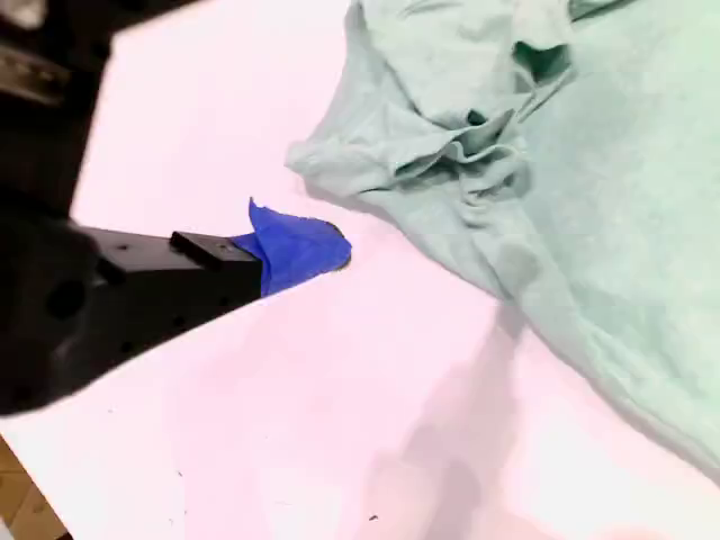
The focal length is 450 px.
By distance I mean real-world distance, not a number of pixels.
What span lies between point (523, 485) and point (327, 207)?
0.15m

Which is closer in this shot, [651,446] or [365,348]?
[651,446]

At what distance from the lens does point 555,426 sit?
169 millimetres

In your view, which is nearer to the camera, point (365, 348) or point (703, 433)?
point (703, 433)

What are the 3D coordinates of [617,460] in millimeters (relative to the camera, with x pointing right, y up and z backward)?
(92, -67, -159)

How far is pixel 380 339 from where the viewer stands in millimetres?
211

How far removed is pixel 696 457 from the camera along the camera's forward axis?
146 mm

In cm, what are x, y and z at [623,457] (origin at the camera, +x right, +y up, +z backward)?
(9.4, -6.5, -15.8)

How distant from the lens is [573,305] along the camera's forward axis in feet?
0.54

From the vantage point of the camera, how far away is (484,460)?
182 mm

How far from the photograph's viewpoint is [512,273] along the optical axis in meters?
0.17

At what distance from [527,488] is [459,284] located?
3.38 inches

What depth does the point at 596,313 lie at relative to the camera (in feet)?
0.54

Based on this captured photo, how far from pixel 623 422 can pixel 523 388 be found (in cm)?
3.6

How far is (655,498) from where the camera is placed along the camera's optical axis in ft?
0.50
